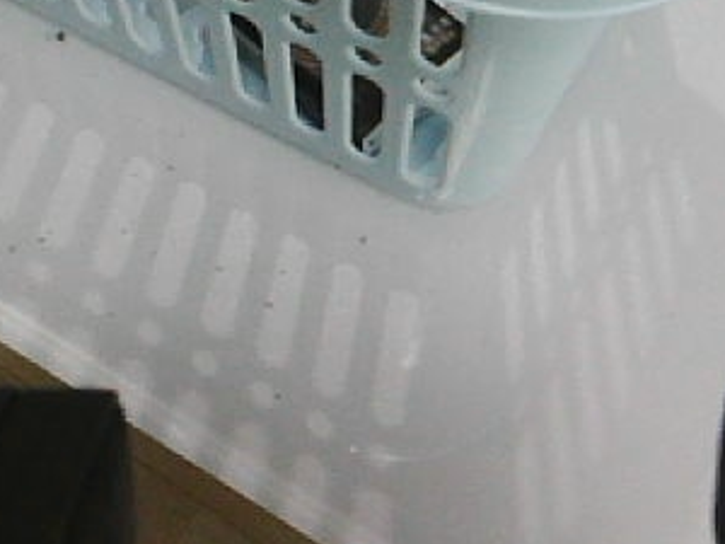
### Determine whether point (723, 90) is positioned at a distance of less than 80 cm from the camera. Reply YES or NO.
YES

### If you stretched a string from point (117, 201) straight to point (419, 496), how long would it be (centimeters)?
about 13.1 cm

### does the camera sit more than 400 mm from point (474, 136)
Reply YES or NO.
NO

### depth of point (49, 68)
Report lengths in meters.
about 0.396 m

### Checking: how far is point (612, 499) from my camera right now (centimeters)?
about 35.4 cm

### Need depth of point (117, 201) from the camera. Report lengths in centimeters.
about 37.9 cm

